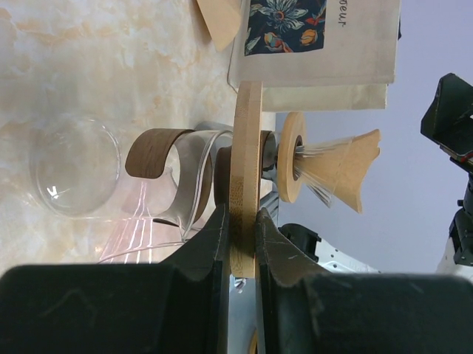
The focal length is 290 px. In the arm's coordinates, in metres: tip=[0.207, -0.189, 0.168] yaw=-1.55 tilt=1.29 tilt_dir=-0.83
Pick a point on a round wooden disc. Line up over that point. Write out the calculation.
Round wooden disc: at (294, 125)
Going straight down, the gripper lands at: (37, 190)
Gap right in the picture: about 0.222 m
Gap up in the picture: about 0.043 m
Picture right, in the arm's axes = (cos(yaw), sin(yaw)) = (cos(-1.55), sin(-1.55)) = (0.021, -1.000)
Picture up, in the arm's axes = (-sin(yaw), cos(yaw)) = (1.000, 0.021)
Move = gap right * picture right + gap up * picture up = 0.222 * (0.021, -1.000) + 0.043 * (1.000, 0.021) = (0.048, -0.221) m
Target = tip + move = (0.207, -0.189) + (0.048, -0.221) = (0.255, -0.410) m
Distance to move = sqrt(0.048^2 + (-0.221)^2) = 0.226 m
Lined up already (within 0.02 m)? 0.226 >= 0.02, so no
